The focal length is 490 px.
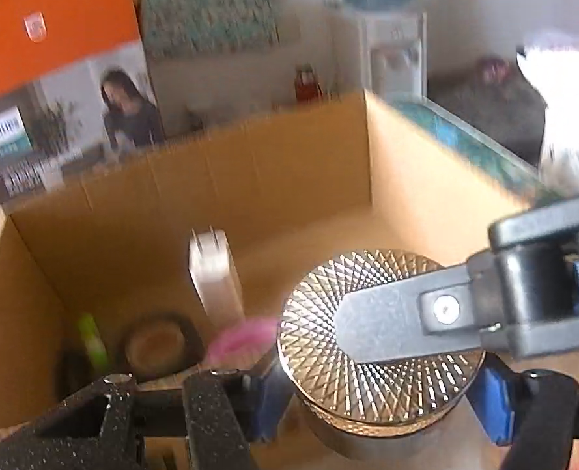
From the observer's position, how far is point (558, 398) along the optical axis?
0.267 feet

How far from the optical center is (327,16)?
1.668 metres

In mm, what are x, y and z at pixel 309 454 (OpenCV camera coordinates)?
(7, 125, 258)

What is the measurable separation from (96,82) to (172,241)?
29.07 inches

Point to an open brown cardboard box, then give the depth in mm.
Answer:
(304,156), 398 mm

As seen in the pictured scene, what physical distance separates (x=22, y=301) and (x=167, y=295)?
0.125m

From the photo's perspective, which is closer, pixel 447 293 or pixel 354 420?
pixel 447 293

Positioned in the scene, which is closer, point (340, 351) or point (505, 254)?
point (505, 254)

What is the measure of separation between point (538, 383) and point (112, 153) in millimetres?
1110

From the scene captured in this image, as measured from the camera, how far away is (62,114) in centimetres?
97.1

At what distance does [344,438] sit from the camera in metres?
0.121

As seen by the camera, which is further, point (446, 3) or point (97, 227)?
point (446, 3)

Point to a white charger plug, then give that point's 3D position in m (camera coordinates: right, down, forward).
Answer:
(213, 273), at (-0.053, 0.027, 0.334)

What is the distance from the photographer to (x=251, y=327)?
12.43 inches

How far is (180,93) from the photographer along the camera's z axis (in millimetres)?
1686

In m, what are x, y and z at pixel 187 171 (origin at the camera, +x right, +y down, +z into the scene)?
(-0.080, -0.049, 0.373)

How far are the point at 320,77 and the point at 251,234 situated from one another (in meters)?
1.497

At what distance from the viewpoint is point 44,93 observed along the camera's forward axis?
3.030 ft

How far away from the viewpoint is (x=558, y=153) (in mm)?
604
